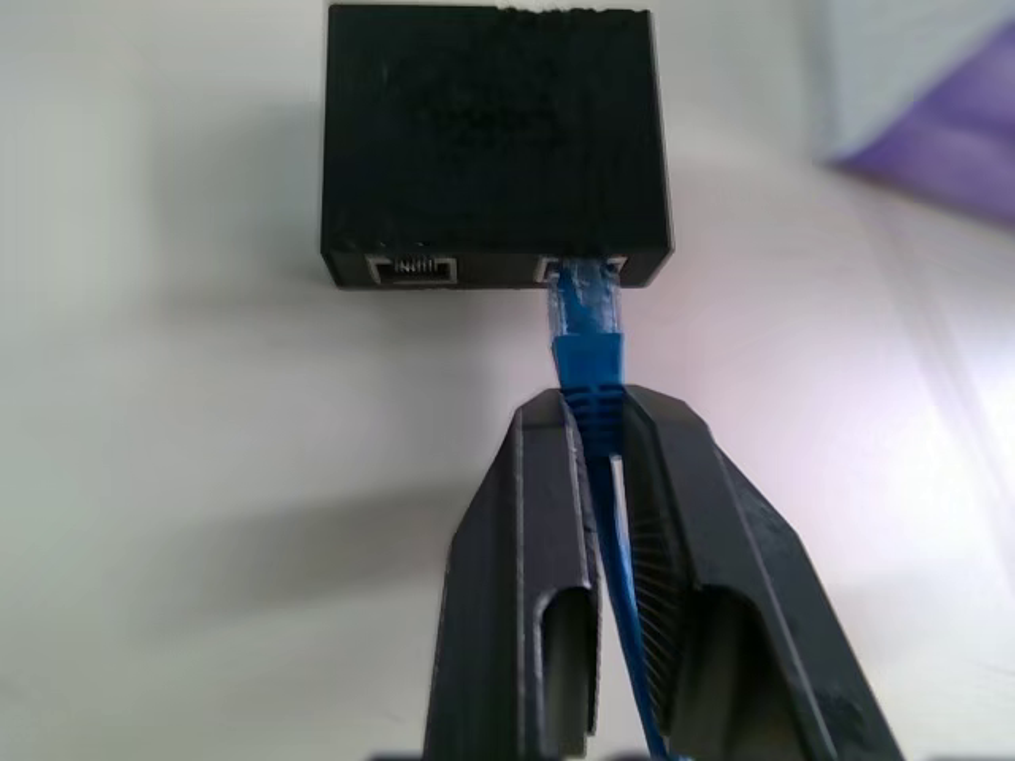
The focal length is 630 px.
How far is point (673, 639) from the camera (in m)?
0.07
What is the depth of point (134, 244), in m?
0.11
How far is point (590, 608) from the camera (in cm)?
6.0
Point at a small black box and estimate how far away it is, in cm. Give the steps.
Position in the image: (495, 135)
Opposite edges: (325, 146), (662, 146)
Span in the image = 662 - 325 = 337 px
Actual span: about 5.4 cm
Depth = focal length * actual span / span in the image = 630 * 5.4 / 337 = 10.1 cm
